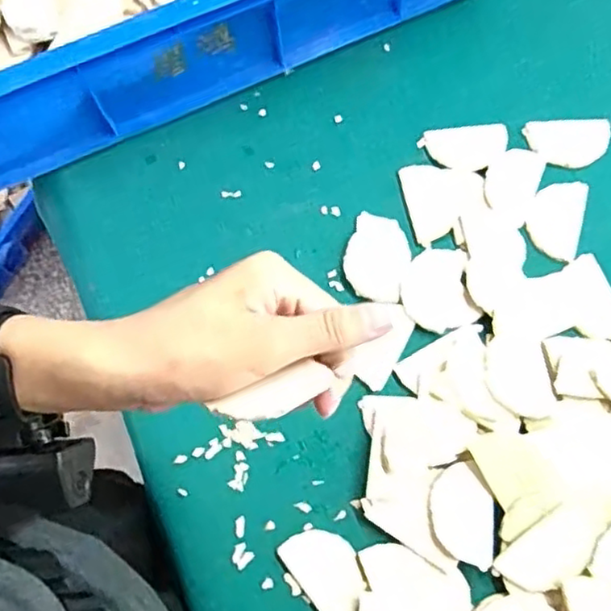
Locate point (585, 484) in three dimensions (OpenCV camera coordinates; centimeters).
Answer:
(19.4, 12.4, 44.5)

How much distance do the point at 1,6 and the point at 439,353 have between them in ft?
1.528

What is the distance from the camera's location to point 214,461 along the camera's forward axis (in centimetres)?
48.4

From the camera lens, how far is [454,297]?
51.2 centimetres

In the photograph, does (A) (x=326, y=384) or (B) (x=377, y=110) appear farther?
(B) (x=377, y=110)

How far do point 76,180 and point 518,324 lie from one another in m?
0.400

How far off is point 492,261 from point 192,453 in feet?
0.914

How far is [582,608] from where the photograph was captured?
424 mm

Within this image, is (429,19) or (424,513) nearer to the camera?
(424,513)

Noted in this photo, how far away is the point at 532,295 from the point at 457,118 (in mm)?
176

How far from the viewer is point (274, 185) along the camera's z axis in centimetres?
55.9

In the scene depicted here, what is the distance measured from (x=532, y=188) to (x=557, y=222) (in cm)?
3.5

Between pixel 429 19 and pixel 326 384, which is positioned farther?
pixel 429 19

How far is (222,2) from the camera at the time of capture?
1.588 feet

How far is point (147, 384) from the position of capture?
26.0cm

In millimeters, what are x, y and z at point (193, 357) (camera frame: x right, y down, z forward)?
(-44, 21, 257)

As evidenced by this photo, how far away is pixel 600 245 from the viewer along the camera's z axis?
0.530 meters

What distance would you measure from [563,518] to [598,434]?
0.223 feet

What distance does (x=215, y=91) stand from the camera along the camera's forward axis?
0.586m

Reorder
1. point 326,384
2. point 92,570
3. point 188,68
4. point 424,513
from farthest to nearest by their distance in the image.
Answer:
point 188,68
point 424,513
point 92,570
point 326,384

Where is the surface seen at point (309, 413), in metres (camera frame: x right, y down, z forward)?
(0.003, 0.082, 0.492)

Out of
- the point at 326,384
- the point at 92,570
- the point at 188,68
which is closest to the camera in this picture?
the point at 326,384

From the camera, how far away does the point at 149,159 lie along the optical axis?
1.898 feet
